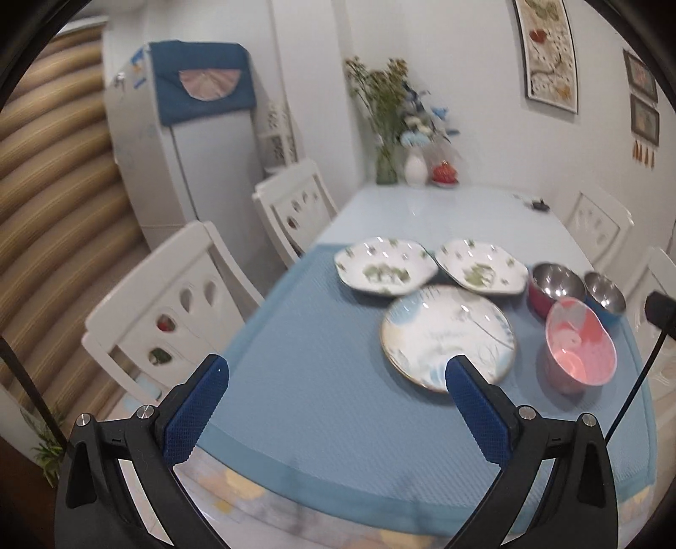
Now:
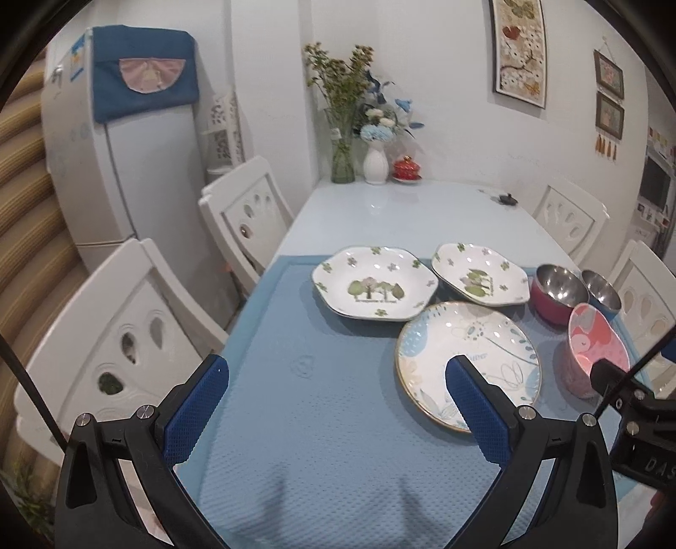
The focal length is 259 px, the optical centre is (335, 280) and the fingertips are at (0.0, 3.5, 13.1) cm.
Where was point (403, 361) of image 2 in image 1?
[389, 327]
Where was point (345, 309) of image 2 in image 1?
[357, 285]
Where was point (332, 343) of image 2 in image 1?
[342, 311]
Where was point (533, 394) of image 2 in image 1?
[501, 373]
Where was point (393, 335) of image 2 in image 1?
[386, 306]
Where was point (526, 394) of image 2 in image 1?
[495, 373]
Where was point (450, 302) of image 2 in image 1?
[444, 286]
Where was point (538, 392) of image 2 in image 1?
[509, 373]
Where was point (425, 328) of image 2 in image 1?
[418, 306]
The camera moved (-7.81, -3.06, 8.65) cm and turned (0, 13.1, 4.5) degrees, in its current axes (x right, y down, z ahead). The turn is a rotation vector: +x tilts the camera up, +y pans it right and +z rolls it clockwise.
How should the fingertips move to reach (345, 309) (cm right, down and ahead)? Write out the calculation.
Match in image 1: (357, 285)
Lens distortion: small
Without the rotation = (357, 285) rotated by (0, -13.1, -4.5) degrees = (298, 286)
Parallax in x = 298 − 345 = -47 px
Pixels from centre = 298 − 335 = -37 px
Depth = (focal length × move right − pixels from centre × move ahead) / parallax = (259 × (-7.81) − (-37) × 8.65) / (-47) = (-2022.79 − (-320.05)) / (-47) = -1702.74 / (-47) = 36.2 cm
Right of the camera = (x − centre x) × depth / focal length = (345 − 335) × 36.2 / 259 = 1.4 cm
Down from the camera = (y − centre y) × depth / focal length = (309 − 280) × 36.2 / 259 = 4.1 cm
From the fingertips = (right, down, depth) − fingertips = (1.4, 4.1, 36.2) − (0.0, 3.5, 13.1) = (1.4, 0.6, 23.1) cm
Between the fingers? no
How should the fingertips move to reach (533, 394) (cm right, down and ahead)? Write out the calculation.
Match in image 1: (501, 373)
Lens distortion: too large to triangulate
Depth by eye ≈ 20.8 cm
Right of the camera ≈ 22.5 cm
Down from the camera ≈ 12.9 cm
From the fingertips = (right, down, depth) − fingertips = (22.5, 12.9, 20.8) − (0.0, 3.5, 13.1) = (22.5, 9.4, 7.7) cm
Between the fingers? no
